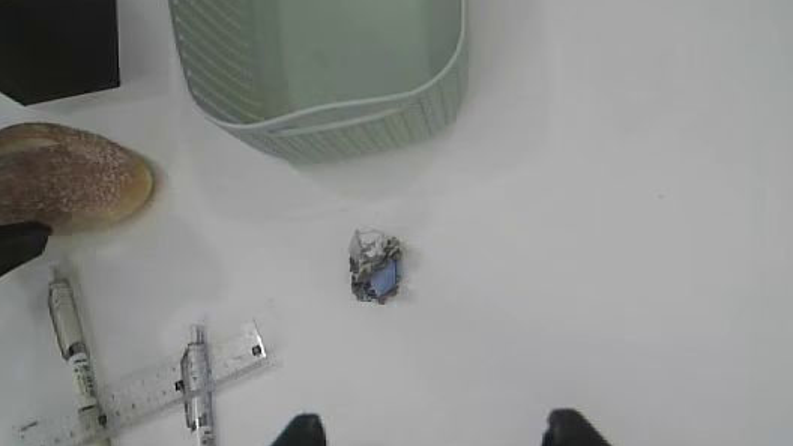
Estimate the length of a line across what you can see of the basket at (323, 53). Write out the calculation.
Actual span ≈ 15.2 cm
Opposite edges: (180, 55), (467, 55)
Span in pixels = 467 - 180 = 287 px
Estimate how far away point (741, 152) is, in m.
0.421
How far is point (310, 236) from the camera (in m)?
0.453
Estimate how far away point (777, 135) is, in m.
0.420
